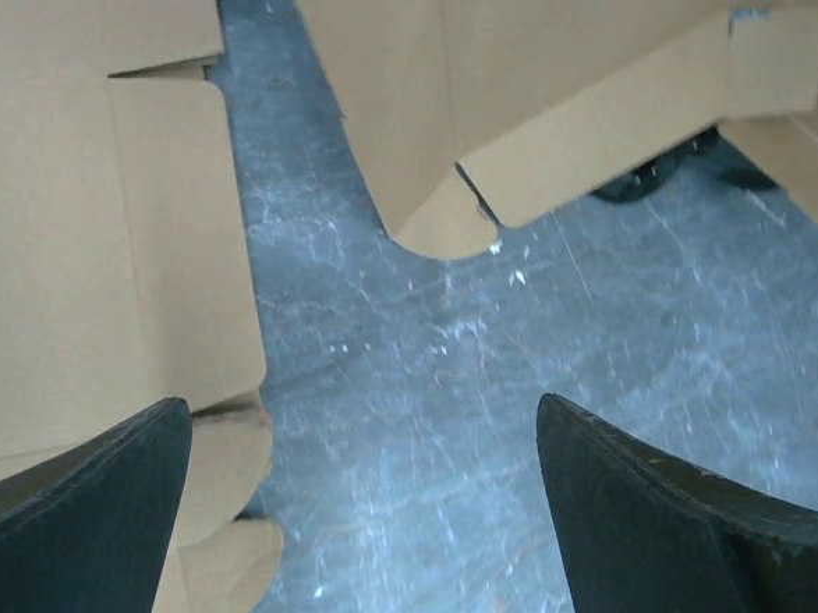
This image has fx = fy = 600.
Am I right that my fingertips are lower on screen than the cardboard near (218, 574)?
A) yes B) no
B
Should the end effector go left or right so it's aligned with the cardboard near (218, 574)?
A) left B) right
A
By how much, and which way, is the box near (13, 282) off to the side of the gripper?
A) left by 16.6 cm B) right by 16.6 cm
A
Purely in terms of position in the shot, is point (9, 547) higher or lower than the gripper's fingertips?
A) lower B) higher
A
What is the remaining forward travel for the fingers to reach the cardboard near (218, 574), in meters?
0.017 m.
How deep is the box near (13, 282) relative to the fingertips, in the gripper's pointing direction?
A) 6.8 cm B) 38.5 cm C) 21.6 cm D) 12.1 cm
D
